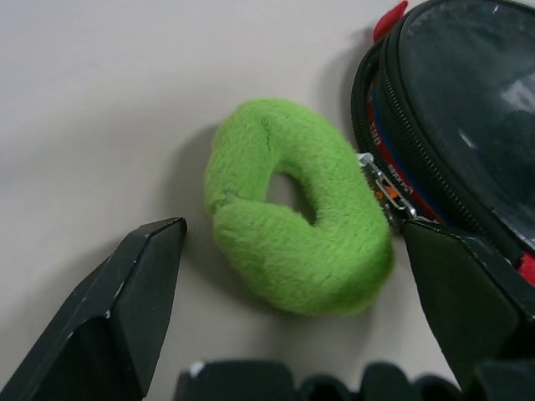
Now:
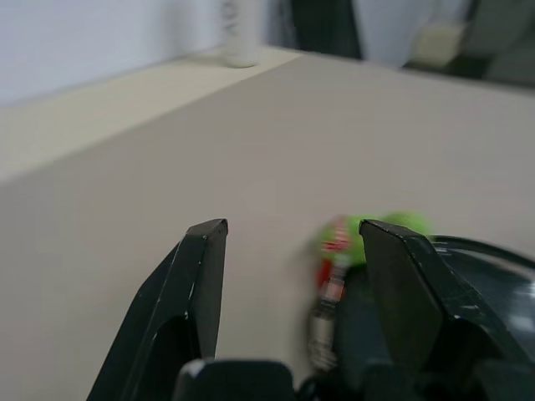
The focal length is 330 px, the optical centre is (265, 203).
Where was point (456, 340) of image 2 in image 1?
on the gripper
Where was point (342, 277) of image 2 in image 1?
moved
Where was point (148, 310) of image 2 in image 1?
on the gripper
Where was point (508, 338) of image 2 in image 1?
on the gripper
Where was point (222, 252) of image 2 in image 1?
on the gripper
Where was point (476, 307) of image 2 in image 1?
on the gripper
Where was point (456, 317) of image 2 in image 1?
on the gripper
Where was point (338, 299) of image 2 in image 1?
moved
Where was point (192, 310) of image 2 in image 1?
on the gripper
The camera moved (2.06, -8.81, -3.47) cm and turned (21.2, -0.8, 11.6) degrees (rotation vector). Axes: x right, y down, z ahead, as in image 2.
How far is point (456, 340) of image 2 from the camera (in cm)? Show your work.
Match in image 1: it moves with the camera, so can't triangulate
Depth ≈ 6.2 cm
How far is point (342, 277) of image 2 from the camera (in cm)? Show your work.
Match in image 1: it moved, so can't triangulate
Depth ≈ 21.2 cm
